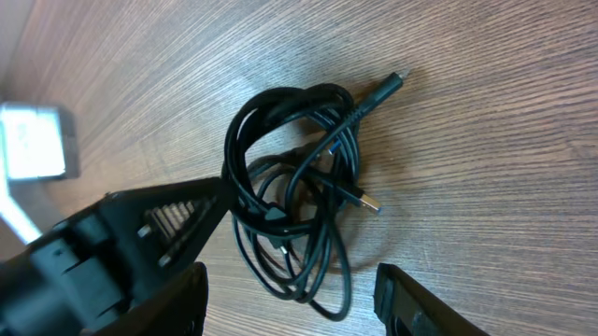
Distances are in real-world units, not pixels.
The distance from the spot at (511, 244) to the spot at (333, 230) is 4.0 inches.
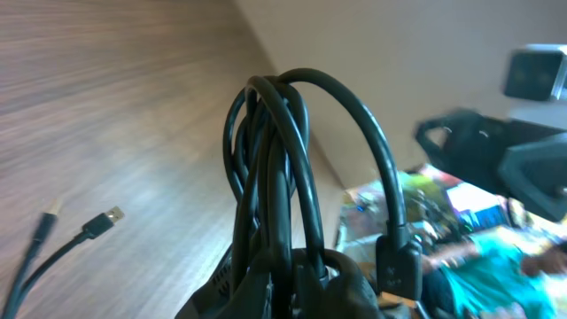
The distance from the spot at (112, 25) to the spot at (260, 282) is 18.2 inches.
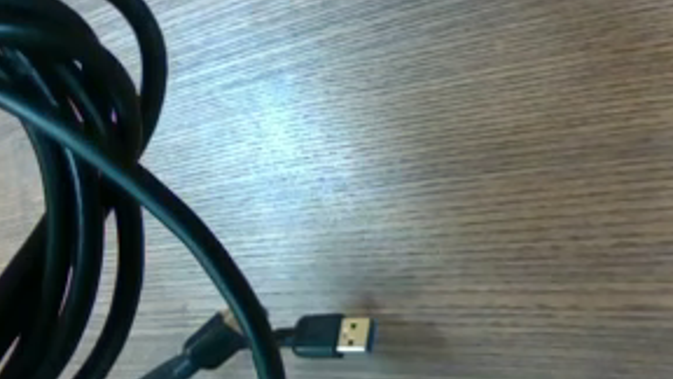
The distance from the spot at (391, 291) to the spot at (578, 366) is 2.7 inches.
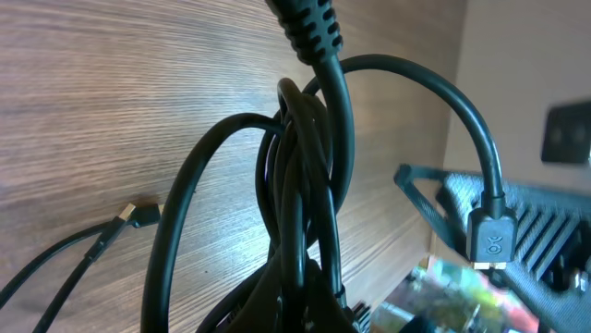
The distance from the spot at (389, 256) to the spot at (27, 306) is 23.7 inches.
